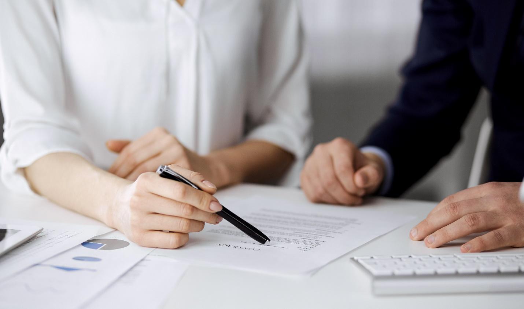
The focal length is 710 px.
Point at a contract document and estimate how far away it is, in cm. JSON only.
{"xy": [287, 236], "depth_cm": 69.8}
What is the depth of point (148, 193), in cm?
66.5
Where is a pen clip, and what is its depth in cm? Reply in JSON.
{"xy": [175, 175], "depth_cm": 65.7}
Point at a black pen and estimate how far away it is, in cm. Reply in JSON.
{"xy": [222, 212], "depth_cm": 66.3}
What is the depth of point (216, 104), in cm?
101.5
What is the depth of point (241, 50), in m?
1.009
